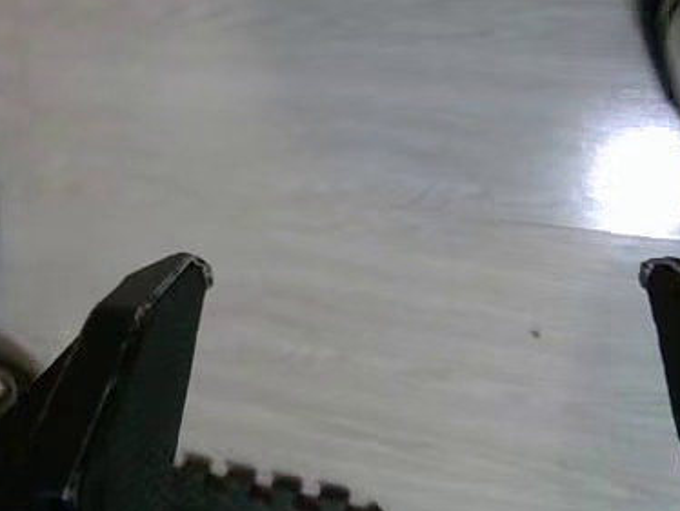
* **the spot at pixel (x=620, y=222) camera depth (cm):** 59.0
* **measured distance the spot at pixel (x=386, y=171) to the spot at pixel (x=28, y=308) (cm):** 43.9
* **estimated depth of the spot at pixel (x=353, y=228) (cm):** 67.4
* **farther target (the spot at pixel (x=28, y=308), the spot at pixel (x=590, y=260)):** spot at pixel (x=28, y=308)
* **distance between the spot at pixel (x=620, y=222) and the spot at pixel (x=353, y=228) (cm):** 23.1
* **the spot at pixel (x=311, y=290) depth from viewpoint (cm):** 70.6
